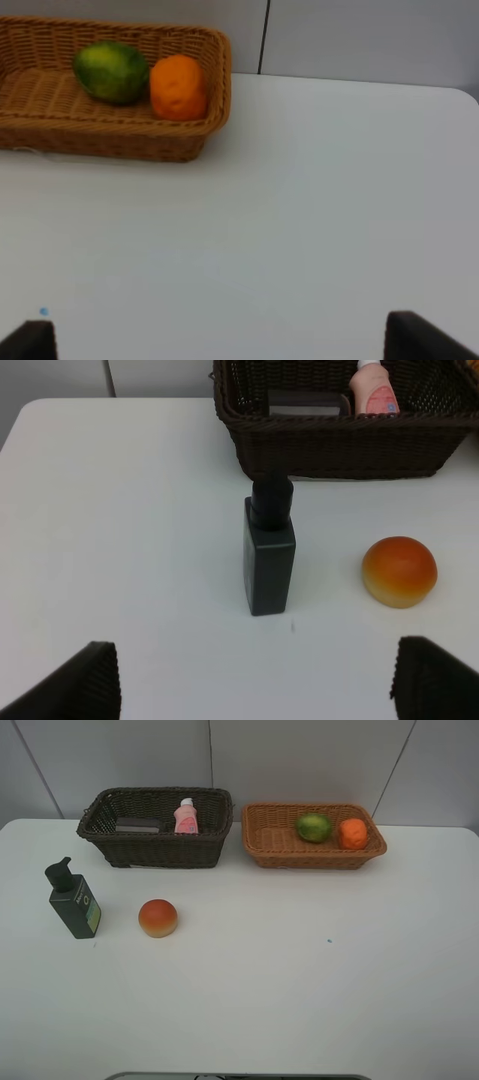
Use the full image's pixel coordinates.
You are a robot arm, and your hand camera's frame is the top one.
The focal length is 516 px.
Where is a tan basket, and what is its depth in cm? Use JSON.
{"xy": [74, 138], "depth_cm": 52.0}
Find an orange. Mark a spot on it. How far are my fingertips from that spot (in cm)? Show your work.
Where the fingertips would meet: at (222, 344), depth ≈ 12.0 cm
Orange: at (179, 88), depth ≈ 52.2 cm
Forward = object depth − fingertip depth = 52.2 − 12.0 = 40.2 cm
Right of the fingertips ≈ -2.8 cm
Down from the fingertips ≈ -15.4 cm
Distance = √(forward² + right² + down²) = √(40.2² + (-2.8)² + (-15.4)²) = 43.1 cm
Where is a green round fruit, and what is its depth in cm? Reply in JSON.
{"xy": [110, 71], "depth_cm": 55.0}
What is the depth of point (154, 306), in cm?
43.3
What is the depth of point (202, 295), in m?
0.442
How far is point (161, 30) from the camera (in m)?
0.604
